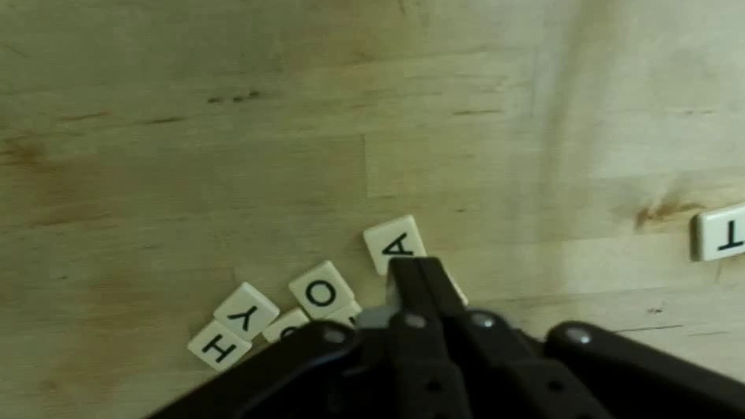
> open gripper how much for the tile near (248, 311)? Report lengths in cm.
~1.9 centimeters
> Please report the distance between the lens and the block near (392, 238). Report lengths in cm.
~20.6 centimeters
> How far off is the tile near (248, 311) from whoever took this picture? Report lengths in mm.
~218 millimeters
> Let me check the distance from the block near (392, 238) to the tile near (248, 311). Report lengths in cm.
~6.1 centimeters
